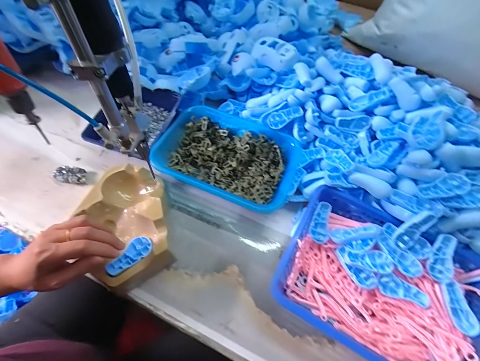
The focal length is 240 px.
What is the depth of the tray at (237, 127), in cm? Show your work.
Opposite edges: (161, 136), (292, 190)
Actual size ~ 27.9 cm
Apparent size = sqrt((292 - 161)**2 + (190 - 136)**2) = 142 px
Distance = focal length * actual size / apparent size = 240 * 27.9 / 142 = 47.2 cm
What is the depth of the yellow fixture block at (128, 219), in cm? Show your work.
Opposite edges: (107, 170), (144, 280)
Actual size ~ 19.3 cm
Apparent size = sqrt((144 - 107)**2 + (280 - 170)**2) = 116 px
Distance = focal length * actual size / apparent size = 240 * 19.3 / 116 = 39.9 cm
